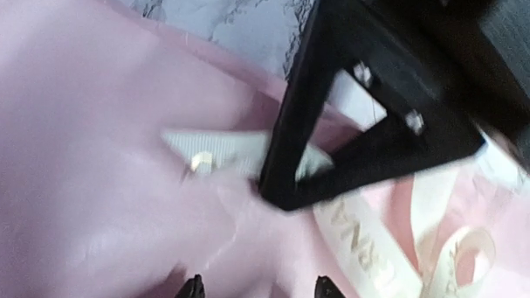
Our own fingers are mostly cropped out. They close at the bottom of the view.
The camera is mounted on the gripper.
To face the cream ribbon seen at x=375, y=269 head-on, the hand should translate 44 millimeters to the right and 1 millimeter up.
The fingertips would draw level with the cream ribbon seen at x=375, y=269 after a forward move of 6 millimeters.
